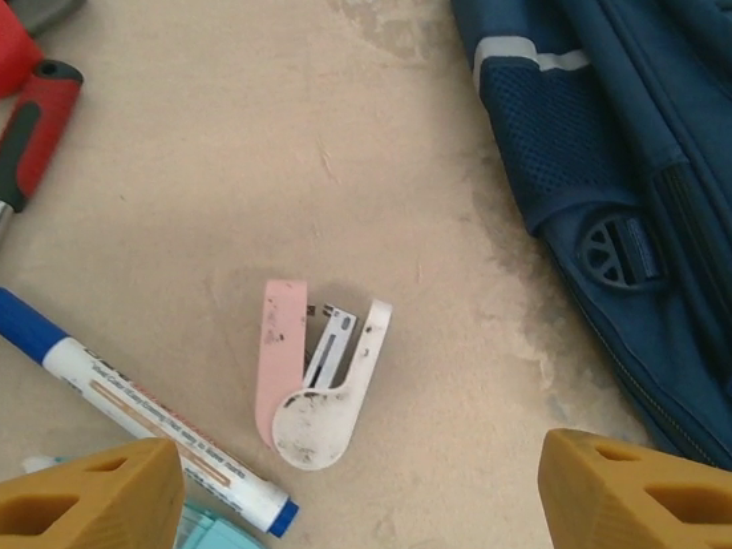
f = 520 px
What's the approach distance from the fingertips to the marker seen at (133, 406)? 2.7 inches
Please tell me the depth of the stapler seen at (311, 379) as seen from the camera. 7.2 inches
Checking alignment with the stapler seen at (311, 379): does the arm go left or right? left
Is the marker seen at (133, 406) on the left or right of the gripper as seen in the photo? left
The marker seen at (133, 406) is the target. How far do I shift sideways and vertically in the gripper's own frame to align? 3.0 inches to the left, 1.9 inches down
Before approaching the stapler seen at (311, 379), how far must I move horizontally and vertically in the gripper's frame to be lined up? 0.6 inches to the left, 1.7 inches down
